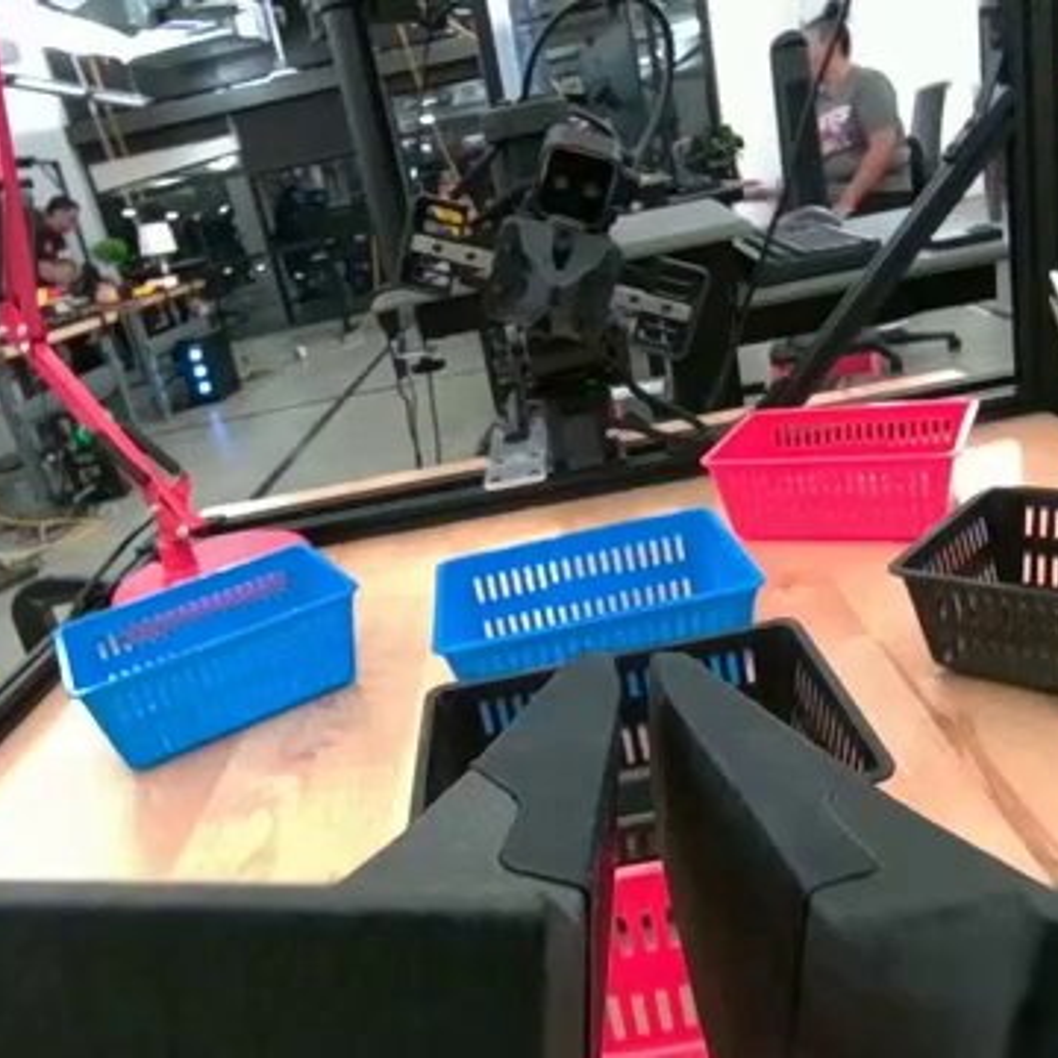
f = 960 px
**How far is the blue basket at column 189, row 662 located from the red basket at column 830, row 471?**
Taking depth into account, the blue basket at column 189, row 662 and the red basket at column 830, row 471 are 37.5 centimeters apart.

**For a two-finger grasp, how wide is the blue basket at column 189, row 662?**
The blue basket at column 189, row 662 measures 13.7 centimeters across.

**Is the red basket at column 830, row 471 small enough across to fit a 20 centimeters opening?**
yes

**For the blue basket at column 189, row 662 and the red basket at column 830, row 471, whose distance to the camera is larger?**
Between the blue basket at column 189, row 662 and the red basket at column 830, row 471, the more distant from the lens is the red basket.

